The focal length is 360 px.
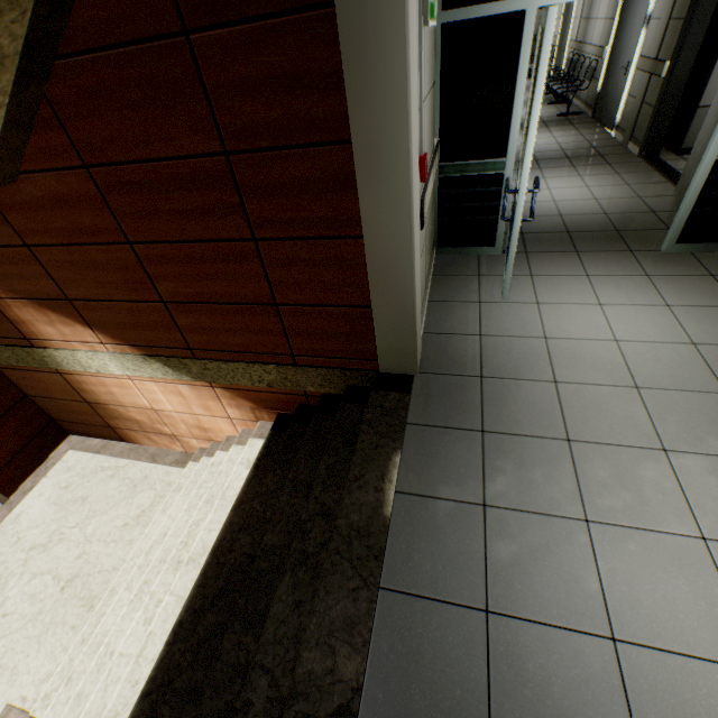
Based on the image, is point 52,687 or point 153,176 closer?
point 153,176

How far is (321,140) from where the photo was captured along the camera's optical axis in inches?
72.7

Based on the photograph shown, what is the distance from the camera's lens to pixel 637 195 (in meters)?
4.70

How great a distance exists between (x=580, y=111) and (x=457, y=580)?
11.0m

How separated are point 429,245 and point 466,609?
2.96 meters

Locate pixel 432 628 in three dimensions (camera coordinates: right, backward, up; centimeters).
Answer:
(33, -160, -120)

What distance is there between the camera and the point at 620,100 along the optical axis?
21.5ft

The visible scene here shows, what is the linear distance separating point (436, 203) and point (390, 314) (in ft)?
6.54

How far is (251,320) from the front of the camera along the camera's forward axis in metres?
2.83

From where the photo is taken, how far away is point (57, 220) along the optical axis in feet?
8.50

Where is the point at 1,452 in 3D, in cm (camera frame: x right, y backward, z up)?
(-440, -442, -115)

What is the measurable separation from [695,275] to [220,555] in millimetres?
4687

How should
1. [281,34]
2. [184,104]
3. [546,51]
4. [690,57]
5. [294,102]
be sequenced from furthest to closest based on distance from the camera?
[690,57]
[546,51]
[184,104]
[294,102]
[281,34]

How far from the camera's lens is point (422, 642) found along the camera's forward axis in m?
1.57

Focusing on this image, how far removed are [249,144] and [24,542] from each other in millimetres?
5006

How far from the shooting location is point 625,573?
65.4 inches

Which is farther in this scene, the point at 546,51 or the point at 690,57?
the point at 690,57

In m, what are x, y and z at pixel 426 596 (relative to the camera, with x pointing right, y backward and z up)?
(0.32, -1.70, -1.12)

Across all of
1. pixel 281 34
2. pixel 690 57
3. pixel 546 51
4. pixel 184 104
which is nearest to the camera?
pixel 281 34

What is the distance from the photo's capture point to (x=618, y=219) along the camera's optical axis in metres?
4.27

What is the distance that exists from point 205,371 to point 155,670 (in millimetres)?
2146

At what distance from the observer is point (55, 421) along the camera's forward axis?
16.4 ft

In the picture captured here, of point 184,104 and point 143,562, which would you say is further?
point 143,562
